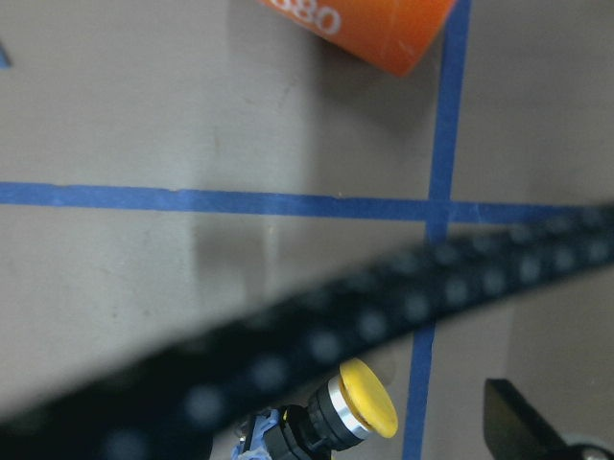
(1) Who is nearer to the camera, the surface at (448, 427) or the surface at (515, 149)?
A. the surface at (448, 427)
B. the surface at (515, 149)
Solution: B
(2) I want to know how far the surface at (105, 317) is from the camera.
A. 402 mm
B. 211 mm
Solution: B
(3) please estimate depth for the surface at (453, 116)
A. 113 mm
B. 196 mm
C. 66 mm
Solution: B
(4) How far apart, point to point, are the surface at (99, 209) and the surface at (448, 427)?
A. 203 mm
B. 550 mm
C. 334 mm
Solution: A
